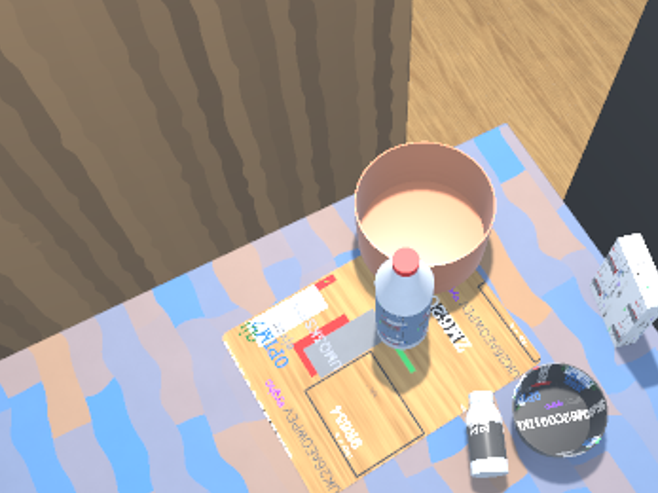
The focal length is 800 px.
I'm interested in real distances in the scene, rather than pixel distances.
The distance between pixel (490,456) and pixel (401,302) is 0.215m.
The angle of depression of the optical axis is 64°.
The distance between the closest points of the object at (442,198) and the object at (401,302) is 0.009m.
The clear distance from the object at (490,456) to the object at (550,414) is 0.014m.
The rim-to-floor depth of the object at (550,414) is 0.048m.
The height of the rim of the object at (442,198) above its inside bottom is 0.098m.
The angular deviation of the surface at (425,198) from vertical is 90°.
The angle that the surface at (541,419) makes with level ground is 0°.
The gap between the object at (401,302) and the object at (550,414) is 0.133m.
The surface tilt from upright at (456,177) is 2°.
